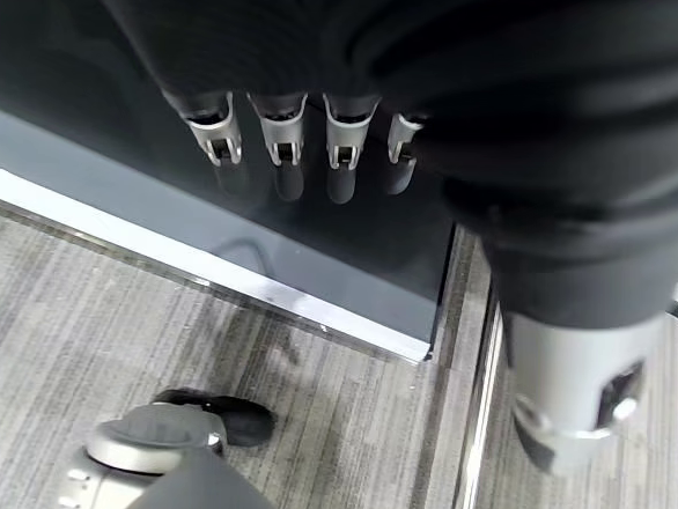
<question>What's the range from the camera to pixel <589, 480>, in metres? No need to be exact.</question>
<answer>0.74 metres</answer>
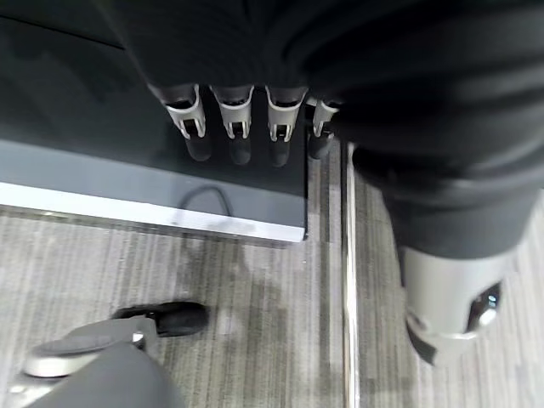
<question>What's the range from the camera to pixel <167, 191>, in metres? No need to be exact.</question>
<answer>0.44 metres</answer>
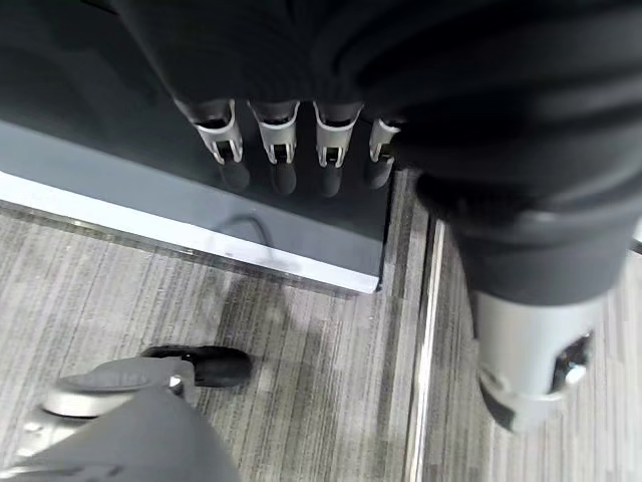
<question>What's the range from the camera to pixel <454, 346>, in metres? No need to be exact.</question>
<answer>0.72 metres</answer>
